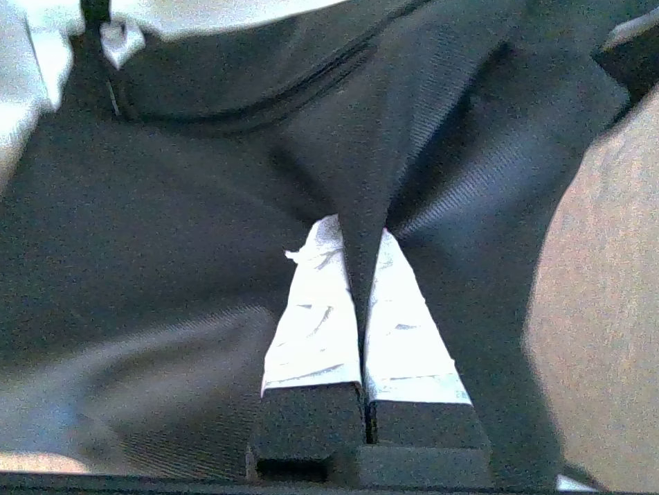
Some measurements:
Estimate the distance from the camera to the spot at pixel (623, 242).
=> Approximately 85.7 centimetres.
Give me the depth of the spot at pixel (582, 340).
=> Roughly 83.8 centimetres from the viewpoint.
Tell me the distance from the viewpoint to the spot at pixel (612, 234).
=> Maybe 84.7 centimetres.
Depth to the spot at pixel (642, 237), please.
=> Close to 87.2 centimetres.
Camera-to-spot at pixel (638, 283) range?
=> 87.6 centimetres or so.
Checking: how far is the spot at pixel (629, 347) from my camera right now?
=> Close to 86.2 centimetres.
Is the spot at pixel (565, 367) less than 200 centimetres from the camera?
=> yes
